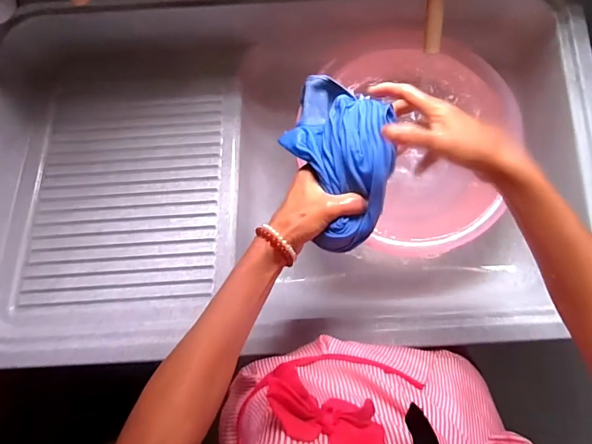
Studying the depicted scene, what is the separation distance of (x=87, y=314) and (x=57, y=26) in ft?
1.41

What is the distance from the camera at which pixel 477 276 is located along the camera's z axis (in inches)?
27.23

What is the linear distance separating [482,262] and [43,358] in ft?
2.12

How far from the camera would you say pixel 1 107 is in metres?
0.62

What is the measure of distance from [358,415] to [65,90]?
65.2cm

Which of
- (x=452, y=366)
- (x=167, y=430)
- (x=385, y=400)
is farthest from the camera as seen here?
(x=452, y=366)

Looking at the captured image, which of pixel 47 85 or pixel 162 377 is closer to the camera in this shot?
pixel 162 377

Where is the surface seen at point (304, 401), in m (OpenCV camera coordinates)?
(0.009, 0.125, 0.311)

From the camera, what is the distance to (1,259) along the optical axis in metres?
0.61

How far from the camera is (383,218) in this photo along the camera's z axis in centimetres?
64.0

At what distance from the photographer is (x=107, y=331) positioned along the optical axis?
56.8 cm

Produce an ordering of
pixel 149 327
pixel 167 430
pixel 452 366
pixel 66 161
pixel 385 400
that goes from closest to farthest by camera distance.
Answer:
pixel 167 430 < pixel 385 400 < pixel 452 366 < pixel 149 327 < pixel 66 161

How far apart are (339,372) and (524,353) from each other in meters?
1.11

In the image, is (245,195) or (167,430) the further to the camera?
(245,195)

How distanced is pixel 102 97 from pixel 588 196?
0.77 m

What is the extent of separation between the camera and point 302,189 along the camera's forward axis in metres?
0.41

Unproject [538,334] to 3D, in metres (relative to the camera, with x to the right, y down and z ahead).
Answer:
(0.301, 0.138, 0.500)

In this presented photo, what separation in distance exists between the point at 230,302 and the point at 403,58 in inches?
18.53

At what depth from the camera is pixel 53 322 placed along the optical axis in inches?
22.94

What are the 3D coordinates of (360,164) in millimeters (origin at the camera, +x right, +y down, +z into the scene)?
(63, -56, 388)

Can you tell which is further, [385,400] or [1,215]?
[1,215]

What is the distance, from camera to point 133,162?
0.65m

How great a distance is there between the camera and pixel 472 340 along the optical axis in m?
0.51
